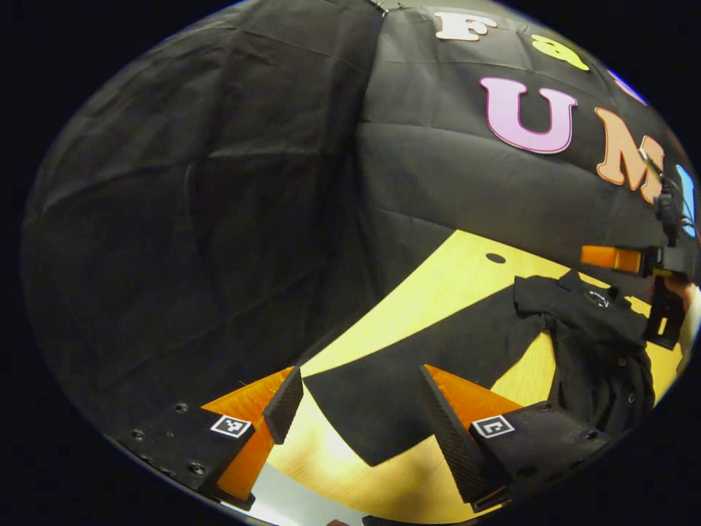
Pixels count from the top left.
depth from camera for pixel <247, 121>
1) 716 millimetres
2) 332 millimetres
2
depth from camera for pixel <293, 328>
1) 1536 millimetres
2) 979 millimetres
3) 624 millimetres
3
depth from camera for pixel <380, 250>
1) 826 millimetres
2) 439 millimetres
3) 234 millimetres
1
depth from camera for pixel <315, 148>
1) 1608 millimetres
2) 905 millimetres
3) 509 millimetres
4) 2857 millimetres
3
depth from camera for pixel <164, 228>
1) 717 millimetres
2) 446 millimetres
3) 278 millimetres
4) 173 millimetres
3
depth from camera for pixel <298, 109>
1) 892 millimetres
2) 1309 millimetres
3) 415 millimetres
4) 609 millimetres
3
